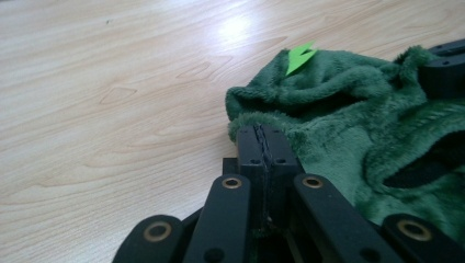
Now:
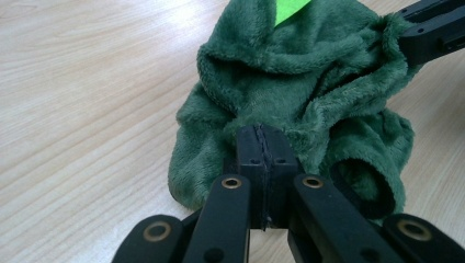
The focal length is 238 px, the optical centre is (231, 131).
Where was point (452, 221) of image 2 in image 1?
out of view
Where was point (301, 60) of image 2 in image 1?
moved
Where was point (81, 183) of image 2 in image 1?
out of view
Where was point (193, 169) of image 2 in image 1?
out of view
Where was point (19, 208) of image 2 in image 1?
out of view
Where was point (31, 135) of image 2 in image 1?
out of view
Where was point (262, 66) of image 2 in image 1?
moved
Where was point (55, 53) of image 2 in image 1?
[154, 158]
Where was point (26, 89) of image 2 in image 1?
[122, 209]
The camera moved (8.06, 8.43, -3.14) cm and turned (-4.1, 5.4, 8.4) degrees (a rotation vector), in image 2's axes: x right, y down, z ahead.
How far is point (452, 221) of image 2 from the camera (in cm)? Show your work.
In image 1: out of view, so can't triangulate
Estimated depth ≈ 16.6 cm
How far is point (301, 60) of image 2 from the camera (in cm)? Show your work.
In image 1: it moved, so can't triangulate
Estimated depth ≈ 11.1 cm
